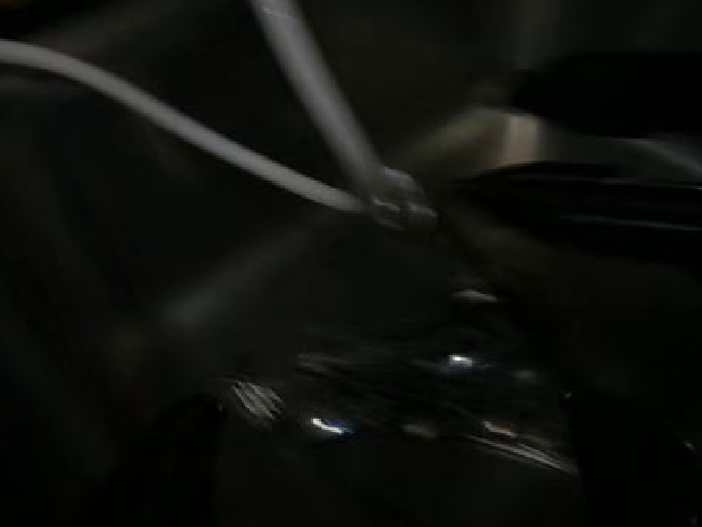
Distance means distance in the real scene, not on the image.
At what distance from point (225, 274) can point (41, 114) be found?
0.555 ft

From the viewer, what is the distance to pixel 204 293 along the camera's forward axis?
0.450 meters

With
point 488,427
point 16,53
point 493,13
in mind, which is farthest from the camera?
point 493,13

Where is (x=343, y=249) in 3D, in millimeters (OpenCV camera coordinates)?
(-6, -11, 499)

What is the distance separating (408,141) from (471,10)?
0.371ft

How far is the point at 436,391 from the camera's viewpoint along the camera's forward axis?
0.425 meters

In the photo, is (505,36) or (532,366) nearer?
(532,366)

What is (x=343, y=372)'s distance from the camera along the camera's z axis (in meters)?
0.439

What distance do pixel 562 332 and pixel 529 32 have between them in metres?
0.263

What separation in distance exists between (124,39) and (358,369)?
25.2cm

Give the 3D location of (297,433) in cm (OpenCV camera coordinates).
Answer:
(-3.4, 11.1, 40.9)

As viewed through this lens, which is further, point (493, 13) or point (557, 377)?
point (493, 13)

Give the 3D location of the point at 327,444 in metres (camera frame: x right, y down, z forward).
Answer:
(-0.015, 0.117, 0.403)

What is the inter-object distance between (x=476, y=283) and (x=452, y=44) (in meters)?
0.198

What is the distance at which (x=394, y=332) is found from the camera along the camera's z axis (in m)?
0.461

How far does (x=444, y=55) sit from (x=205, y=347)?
0.990 feet

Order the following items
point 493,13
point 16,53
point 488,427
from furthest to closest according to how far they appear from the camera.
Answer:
point 493,13, point 488,427, point 16,53

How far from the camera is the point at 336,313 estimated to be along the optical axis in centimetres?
47.0

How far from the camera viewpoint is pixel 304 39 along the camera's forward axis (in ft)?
0.891

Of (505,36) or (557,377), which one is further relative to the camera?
(505,36)

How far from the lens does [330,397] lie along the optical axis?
1.402 feet

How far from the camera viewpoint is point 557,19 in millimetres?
533

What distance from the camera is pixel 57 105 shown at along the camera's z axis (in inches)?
13.21
